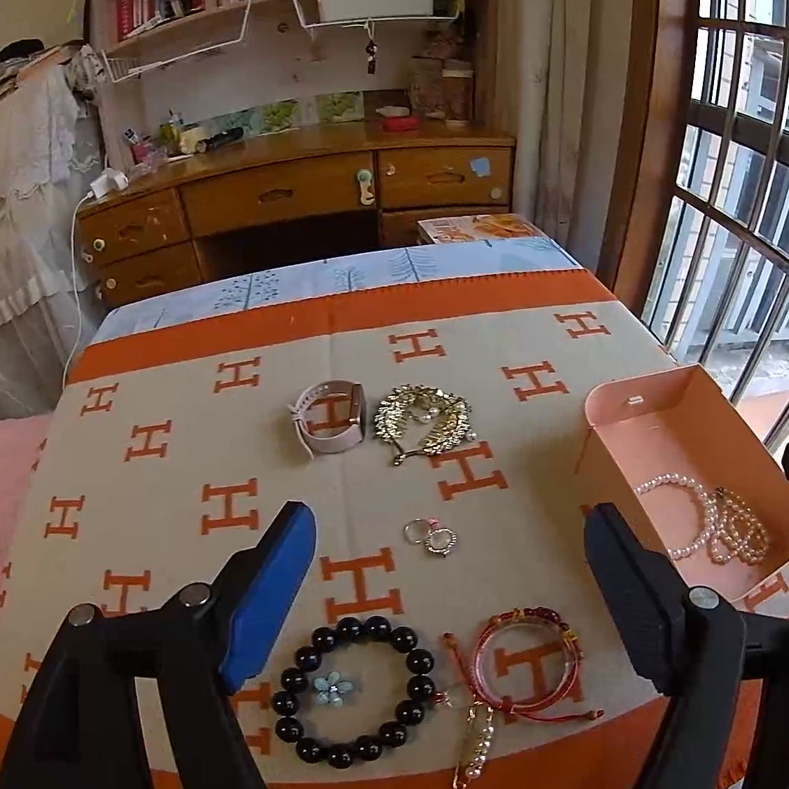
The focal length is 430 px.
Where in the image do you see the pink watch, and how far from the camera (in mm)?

(332, 417), 338 mm

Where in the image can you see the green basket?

The camera can't see the green basket from here.

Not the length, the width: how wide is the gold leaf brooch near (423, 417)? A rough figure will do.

roughly 77 mm

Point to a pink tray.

(616, 413)

